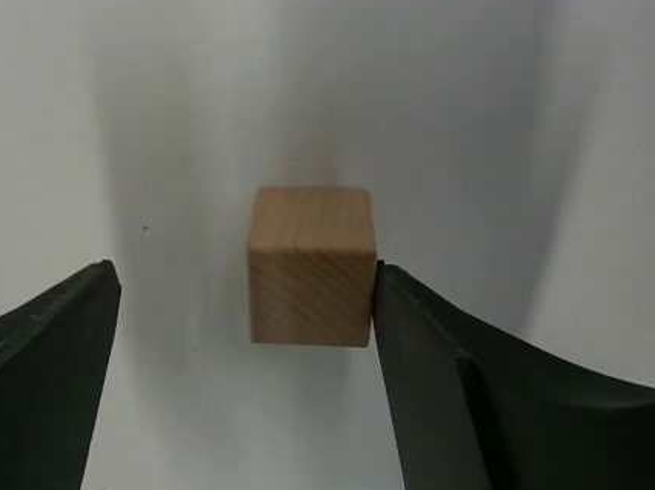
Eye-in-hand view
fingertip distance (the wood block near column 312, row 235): 1 inch.
